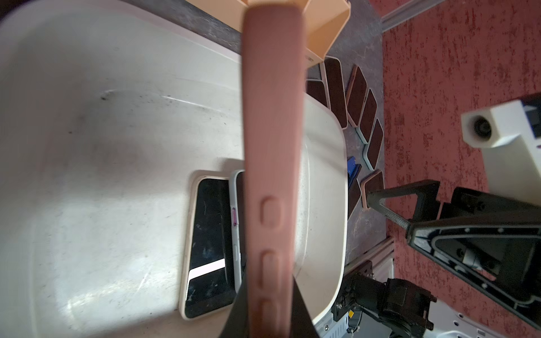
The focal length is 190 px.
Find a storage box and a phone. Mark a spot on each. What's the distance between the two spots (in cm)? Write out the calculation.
Storage box: at (325, 13), depth ≈ 31.2 cm
Phone: at (209, 292), depth ≈ 22.3 cm
Difference in the image plane ≈ 41.0 cm
Depth difference = 31.2 - 22.3 = 8.9 cm
Total distance = √(difference in the image plane² + depth difference²) = √(41.0² + 8.9²) = 42.0 cm
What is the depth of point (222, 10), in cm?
23.5
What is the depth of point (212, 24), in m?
0.248
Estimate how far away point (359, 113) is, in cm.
50.5
